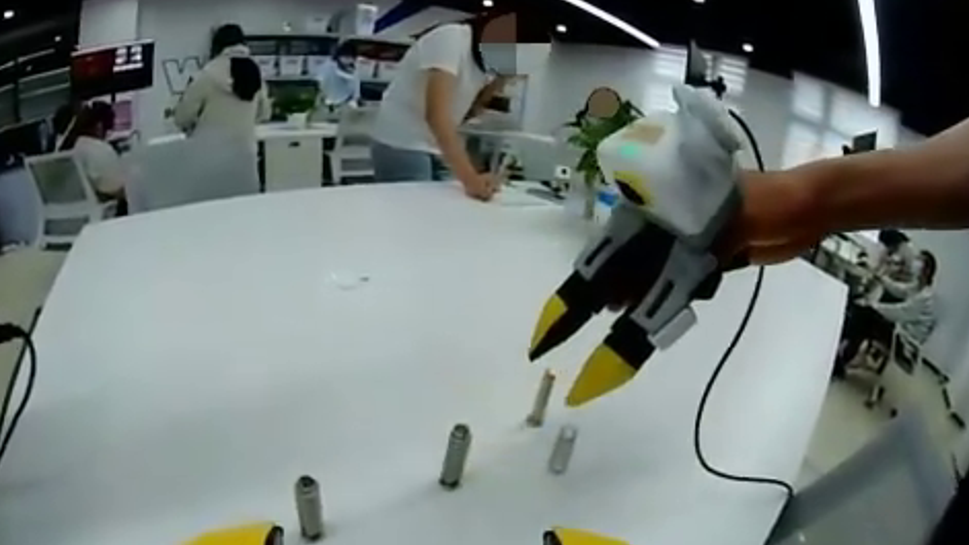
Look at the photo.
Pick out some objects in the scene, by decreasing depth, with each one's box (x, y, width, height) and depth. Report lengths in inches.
- green potted plant: [274, 86, 43, 39], 127.1 in
- white office chair: [329, 107, 47, 78], 118.0 in
- black computer monitor: [70, 41, 84, 60], 81.3 in
- black computer monitor: [685, 41, 23, 45], 61.6 in
- small metal cylinder: [549, 426, 29, 49], 13.4 in
- small metal cylinder: [440, 424, 31, 65], 11.6 in
- small metal cylinder: [294, 475, 31, 66], 9.3 in

